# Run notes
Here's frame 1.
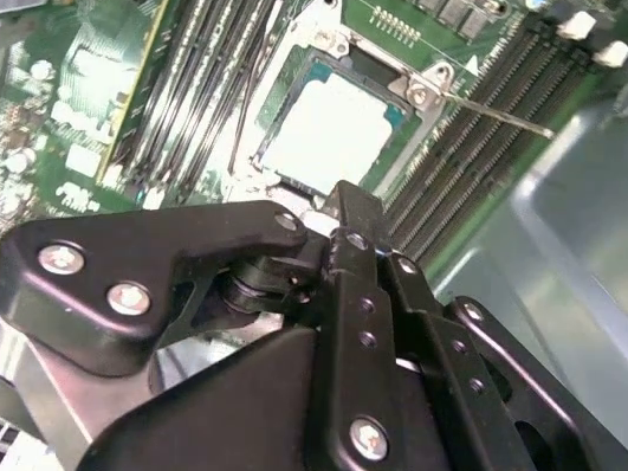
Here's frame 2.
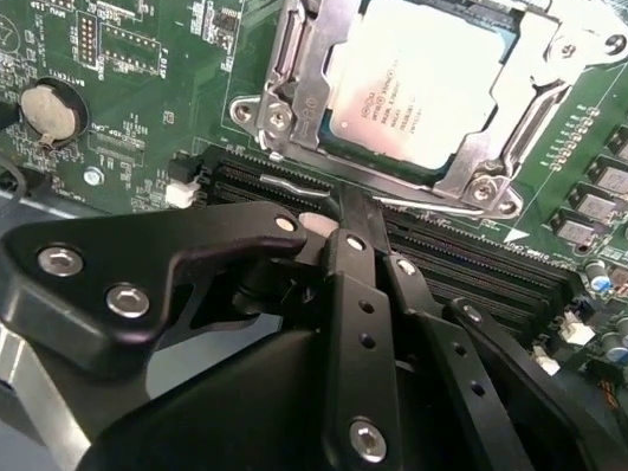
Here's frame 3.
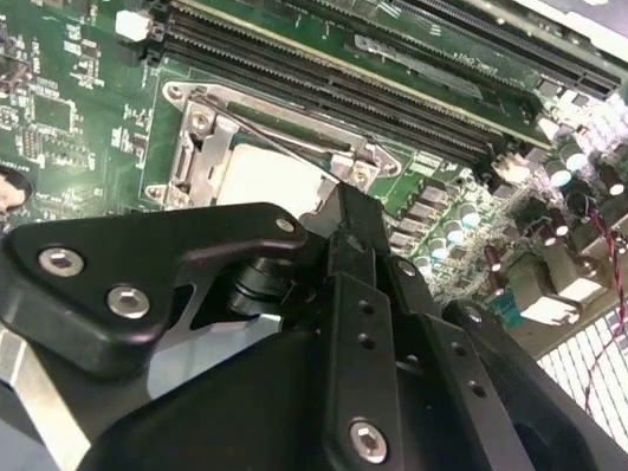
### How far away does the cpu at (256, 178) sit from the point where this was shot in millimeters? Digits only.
204

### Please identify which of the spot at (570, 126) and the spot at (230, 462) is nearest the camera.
spot at (230, 462)

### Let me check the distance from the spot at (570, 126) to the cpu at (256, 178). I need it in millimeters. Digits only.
132

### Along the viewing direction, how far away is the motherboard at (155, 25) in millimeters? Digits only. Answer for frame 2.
146

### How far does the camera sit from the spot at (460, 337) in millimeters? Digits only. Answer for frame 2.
101

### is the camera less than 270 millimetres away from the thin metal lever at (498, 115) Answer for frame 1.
yes

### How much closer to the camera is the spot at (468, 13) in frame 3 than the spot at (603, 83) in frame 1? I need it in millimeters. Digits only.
54

